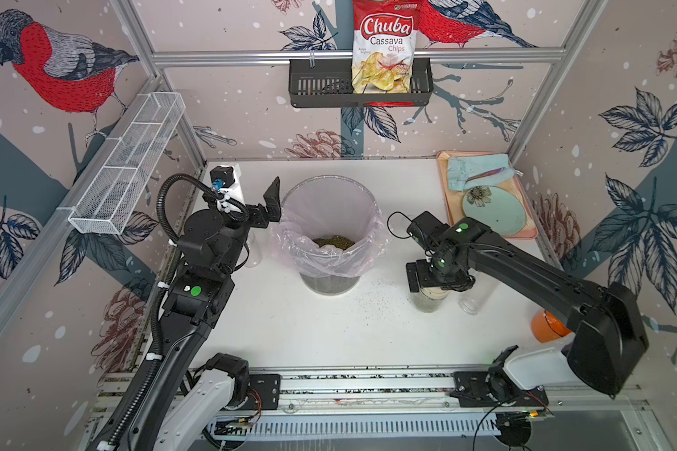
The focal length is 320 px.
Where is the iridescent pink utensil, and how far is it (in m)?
(473, 177), 1.167 m
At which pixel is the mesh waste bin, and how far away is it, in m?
(327, 285), 0.847 m
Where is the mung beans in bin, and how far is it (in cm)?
(339, 242), 99.0 cm
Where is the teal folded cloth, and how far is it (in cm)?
(466, 172), 118.7 cm
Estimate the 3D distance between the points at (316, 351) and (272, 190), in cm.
44.9
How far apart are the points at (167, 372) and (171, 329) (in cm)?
5.4
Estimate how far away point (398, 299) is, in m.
0.891
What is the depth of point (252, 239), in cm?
89.2
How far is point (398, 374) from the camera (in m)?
0.778
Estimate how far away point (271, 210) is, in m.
0.612
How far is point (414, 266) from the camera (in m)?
0.763
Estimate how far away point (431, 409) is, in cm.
72.6
